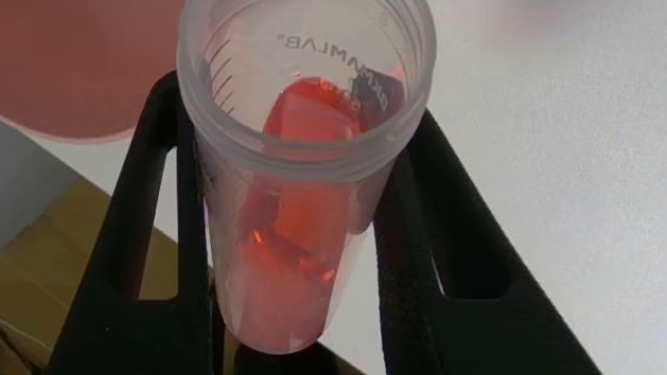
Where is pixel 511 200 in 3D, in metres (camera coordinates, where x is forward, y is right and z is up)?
(0.281, 0.067, -0.004)

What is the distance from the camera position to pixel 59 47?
261mm

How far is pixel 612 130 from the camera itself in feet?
0.817

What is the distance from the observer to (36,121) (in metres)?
0.240

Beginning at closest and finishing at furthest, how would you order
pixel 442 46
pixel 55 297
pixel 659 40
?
pixel 659 40
pixel 442 46
pixel 55 297

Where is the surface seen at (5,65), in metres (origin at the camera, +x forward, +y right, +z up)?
(0.251, -0.129, 0.048)

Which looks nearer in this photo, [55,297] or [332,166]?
[332,166]

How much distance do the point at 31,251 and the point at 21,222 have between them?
1204 millimetres

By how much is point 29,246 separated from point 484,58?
184.0cm

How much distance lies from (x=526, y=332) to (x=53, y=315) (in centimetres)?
212.8

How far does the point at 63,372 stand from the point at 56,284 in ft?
6.559

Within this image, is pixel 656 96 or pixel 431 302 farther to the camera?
pixel 656 96

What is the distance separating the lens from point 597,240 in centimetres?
27.8

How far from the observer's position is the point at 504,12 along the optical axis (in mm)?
236

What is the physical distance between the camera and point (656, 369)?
305 millimetres

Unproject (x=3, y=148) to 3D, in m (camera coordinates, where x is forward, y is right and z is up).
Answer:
(0.603, -0.309, 0.035)

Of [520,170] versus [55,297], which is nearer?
[520,170]

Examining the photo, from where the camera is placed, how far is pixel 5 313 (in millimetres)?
2110

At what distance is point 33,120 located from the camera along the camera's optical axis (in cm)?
24.1

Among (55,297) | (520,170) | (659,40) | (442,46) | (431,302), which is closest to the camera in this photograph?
(431,302)

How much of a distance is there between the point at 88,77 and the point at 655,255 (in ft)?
0.726

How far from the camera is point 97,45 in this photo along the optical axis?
0.262 m

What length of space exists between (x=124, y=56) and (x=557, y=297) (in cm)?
20.0
